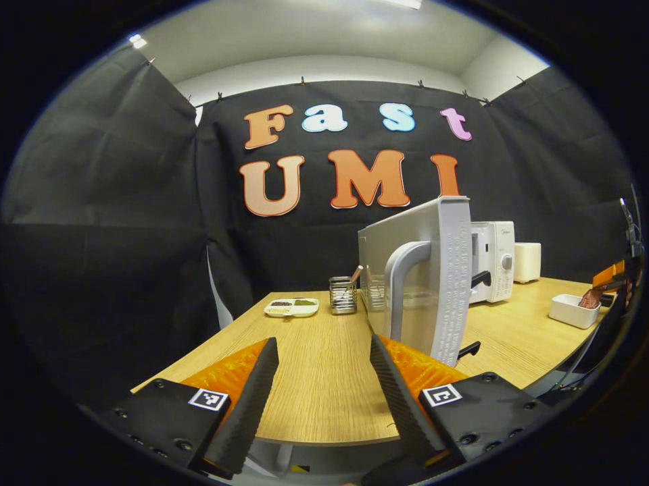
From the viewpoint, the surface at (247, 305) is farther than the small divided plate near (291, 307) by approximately four hundred twenty-three millimetres.
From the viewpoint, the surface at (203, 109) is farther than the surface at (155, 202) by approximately three hundred forty-four millimetres.
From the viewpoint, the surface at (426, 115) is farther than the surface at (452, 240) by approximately seven hundred ninety-two millimetres.
